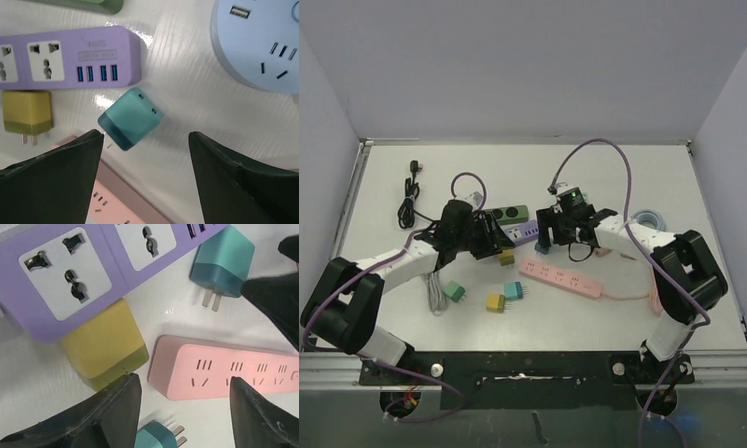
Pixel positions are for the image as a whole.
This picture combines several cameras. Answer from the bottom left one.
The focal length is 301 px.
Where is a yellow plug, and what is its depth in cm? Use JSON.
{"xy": [101, 348], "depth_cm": 16.7}
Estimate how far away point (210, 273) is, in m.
0.221
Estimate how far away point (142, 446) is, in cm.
22.1
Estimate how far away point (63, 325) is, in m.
0.145
